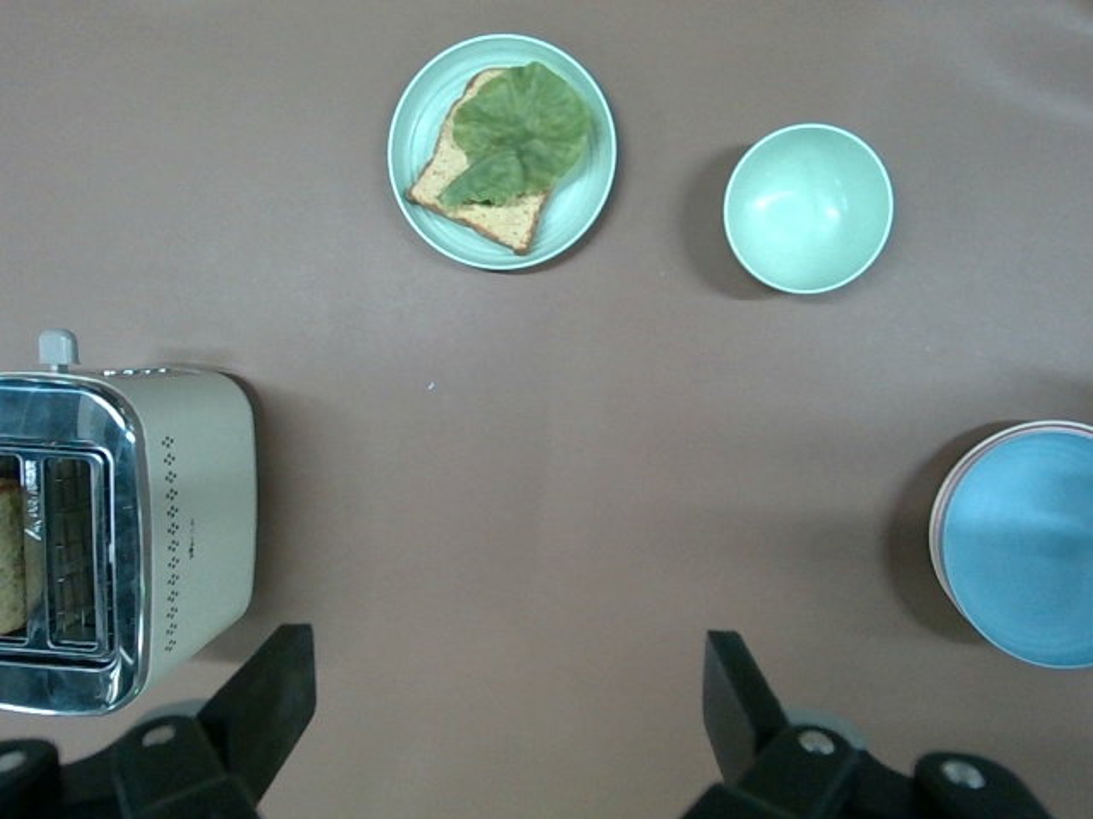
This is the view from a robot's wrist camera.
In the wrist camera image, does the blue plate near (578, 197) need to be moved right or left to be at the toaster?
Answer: left
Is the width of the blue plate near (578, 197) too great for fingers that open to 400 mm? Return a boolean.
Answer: false
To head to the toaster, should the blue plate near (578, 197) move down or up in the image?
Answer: down
